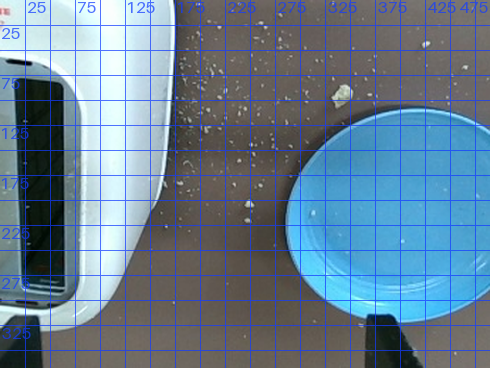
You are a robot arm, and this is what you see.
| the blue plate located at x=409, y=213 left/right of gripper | Right. |
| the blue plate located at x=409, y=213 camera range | 468 millimetres. |
